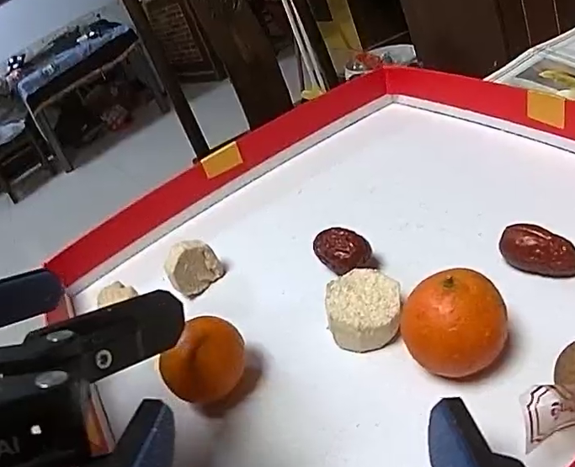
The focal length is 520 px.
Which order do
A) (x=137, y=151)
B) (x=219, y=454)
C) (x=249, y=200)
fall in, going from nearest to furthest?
(x=219, y=454), (x=249, y=200), (x=137, y=151)

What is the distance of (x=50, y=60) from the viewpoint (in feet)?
10.957

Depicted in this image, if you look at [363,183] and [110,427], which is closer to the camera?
[110,427]

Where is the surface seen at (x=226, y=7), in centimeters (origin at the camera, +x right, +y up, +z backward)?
(-13.9, 51.3, -109.4)

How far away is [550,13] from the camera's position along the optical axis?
1274 millimetres

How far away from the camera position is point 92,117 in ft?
12.422

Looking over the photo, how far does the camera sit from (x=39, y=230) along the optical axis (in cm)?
270.8

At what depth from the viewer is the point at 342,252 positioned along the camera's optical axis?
204mm

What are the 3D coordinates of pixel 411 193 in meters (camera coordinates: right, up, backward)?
(0.061, 0.020, -0.253)

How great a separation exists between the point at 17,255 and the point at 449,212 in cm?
278.6

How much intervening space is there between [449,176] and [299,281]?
0.321 ft

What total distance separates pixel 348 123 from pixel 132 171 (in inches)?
106.12

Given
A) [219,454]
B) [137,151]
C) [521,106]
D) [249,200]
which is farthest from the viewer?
[137,151]

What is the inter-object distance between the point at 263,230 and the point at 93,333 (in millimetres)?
149

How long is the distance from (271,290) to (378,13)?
210.9 cm

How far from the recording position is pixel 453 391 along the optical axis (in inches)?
5.96

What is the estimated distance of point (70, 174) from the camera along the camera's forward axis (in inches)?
131.80

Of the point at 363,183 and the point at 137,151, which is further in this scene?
the point at 137,151

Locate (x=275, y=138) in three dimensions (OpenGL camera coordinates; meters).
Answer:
(-0.008, 0.061, -0.327)

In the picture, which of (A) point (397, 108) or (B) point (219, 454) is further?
(A) point (397, 108)

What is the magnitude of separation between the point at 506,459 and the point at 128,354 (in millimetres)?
100

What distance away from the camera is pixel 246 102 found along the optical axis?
3.854ft

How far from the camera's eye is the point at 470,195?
0.237 meters
